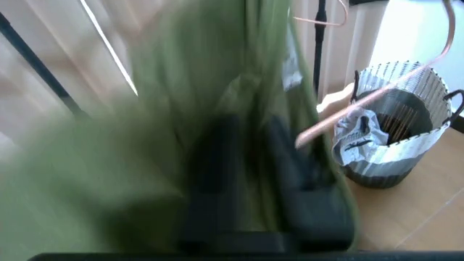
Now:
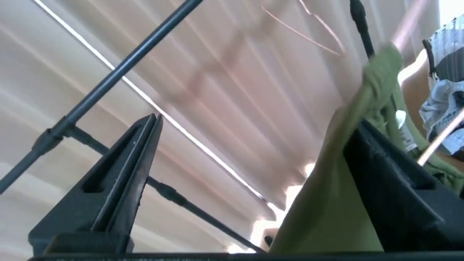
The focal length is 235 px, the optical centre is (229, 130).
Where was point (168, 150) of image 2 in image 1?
[99, 85]
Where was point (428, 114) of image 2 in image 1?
[339, 130]
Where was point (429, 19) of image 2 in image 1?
[363, 60]
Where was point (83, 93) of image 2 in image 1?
out of view
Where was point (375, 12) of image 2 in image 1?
[330, 34]
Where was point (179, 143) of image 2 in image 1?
[114, 82]
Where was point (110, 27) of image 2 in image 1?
out of view
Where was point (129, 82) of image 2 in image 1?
out of view
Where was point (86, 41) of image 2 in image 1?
out of view
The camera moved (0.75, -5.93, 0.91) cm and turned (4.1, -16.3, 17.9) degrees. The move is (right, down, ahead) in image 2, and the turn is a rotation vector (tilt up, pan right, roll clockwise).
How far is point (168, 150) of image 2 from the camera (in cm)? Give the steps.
In image 1: (99, 85)
Lens distortion: small
With the camera's turn undone = (99, 85) rotated by (-4.1, 16.3, -17.9) degrees = (172, 134)
Shift in y = 134 - 150 = -16 px
Pixels from centre = 134 - 130 = 4 px
Depth = (focal length * move down - pixels from centre * move ahead) / shift = (235 * (-5.93) - 4 * 0.91) / (-16) = (-1393.55 - 3.64) / (-16) = -1397.19 / (-16) = 87.3 cm
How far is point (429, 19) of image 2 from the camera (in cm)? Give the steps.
In image 1: (363, 60)
Lens distortion: small
With the camera's turn undone = (363, 60) rotated by (-4.1, 16.3, -17.9) degrees = (430, 8)
Shift in y = 8 - 19 = -11 px
Pixels from centre = 8 - 130 = -122 px
Depth = (focal length * move down - pixels from centre * move ahead) / shift = (235 * (-5.93) - (-122) * 0.91) / (-11) = (-1393.55 - (-111.02)) / (-11) = -1282.53 / (-11) = 116.6 cm
